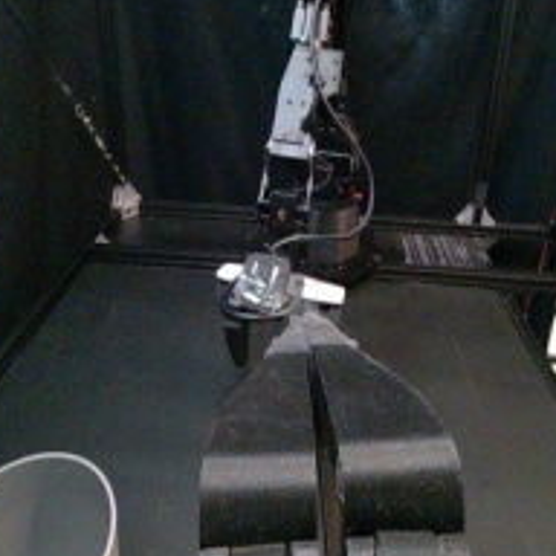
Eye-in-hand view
Can you tell how far the spot at pixel (x=522, y=76) is from the camera? Answer: 91.8 cm
Tell me if the spot at pixel (x=487, y=409) is nearer to the camera than 30 cm. Write 1 for yes and 0 for no. Answer: 0
How much distance separates the camera from the spot at pixel (x=59, y=531)? Answer: 34.0 cm
